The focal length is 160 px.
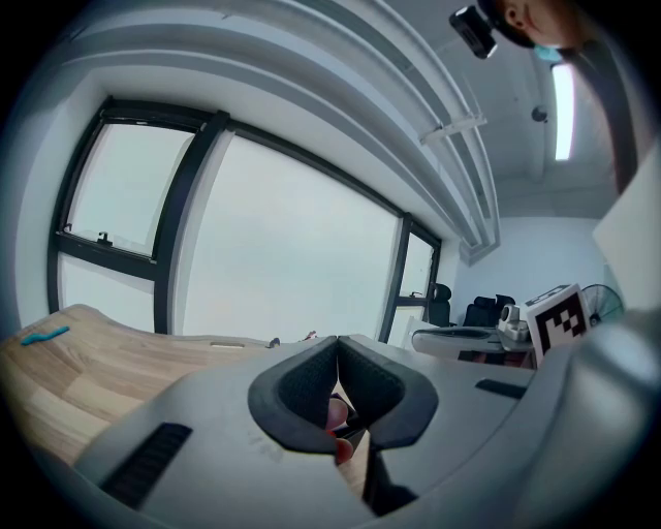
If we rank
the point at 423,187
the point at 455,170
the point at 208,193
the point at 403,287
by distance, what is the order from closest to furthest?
the point at 208,193
the point at 455,170
the point at 423,187
the point at 403,287

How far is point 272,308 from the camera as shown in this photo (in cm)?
88.8

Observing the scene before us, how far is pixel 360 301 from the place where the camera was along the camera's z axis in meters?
1.271

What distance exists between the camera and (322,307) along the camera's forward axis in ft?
3.535

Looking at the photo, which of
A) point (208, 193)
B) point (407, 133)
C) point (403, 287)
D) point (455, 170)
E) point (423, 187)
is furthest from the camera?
point (403, 287)

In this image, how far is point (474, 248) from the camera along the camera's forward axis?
215.2cm

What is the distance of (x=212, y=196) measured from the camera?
0.669m

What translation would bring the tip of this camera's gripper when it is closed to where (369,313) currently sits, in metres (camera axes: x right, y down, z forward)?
(0.310, 0.409, 1.227)

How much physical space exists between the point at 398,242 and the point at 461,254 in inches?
48.11

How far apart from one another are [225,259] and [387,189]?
1225 millimetres

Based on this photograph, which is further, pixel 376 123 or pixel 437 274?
pixel 437 274

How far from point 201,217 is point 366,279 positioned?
3.963 ft

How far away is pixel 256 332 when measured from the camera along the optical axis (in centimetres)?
84.1

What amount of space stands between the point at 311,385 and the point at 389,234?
1489 millimetres

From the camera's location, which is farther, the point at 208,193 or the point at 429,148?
the point at 429,148

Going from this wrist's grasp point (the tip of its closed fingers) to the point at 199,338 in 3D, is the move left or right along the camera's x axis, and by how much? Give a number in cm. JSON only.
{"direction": "left", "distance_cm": 47.9}

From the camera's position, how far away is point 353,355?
0.086m

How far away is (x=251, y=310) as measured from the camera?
82.3cm

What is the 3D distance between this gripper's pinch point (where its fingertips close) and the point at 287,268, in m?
0.865

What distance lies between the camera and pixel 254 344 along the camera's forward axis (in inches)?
20.08

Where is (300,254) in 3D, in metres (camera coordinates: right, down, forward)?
(-0.212, -0.047, 0.964)

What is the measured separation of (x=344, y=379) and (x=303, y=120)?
38.54 inches

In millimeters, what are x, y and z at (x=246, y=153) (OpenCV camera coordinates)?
(-509, -635, 728)

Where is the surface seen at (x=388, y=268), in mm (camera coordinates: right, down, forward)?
(527, 58, 1438)

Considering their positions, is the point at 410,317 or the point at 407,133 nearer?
the point at 407,133

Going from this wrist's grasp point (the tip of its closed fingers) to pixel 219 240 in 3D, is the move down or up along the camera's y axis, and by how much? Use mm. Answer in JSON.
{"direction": "up", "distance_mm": 170}

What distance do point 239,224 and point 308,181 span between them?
1.703ft
